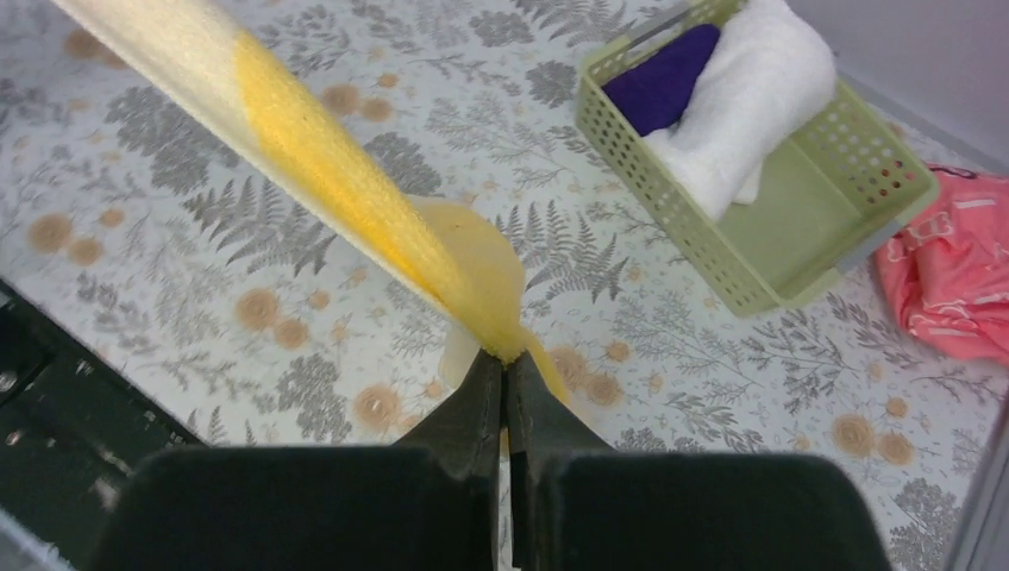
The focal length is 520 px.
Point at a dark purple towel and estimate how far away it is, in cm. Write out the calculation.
Location: (650, 89)
Edge pixels: (656, 52), (688, 102)
Size in the image = sqrt((688 - 656)^2 + (102 - 52)^2) = 59 px
True size: about 6.1 cm
Depth = focal length * true size / size in the image = 520 * 6.1 / 59 = 53.8 cm
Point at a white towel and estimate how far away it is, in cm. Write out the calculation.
Location: (769, 76)
Edge pixels: (701, 73), (785, 138)
Size in the image = sqrt((785 - 701)^2 + (138 - 73)^2) = 106 px
True size: about 9.9 cm
Depth = focal length * true size / size in the image = 520 * 9.9 / 106 = 48.6 cm
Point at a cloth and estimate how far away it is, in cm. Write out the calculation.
Location: (944, 268)
Edge pixels: (942, 167), (942, 350)
Size in the image = 350 - 167 = 183 px
True size: about 17.6 cm
Depth = focal length * true size / size in the image = 520 * 17.6 / 183 = 50.0 cm
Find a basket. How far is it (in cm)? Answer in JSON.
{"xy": [850, 184], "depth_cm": 53.5}
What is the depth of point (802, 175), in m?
0.549
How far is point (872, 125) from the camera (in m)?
0.491
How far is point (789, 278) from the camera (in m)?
0.514
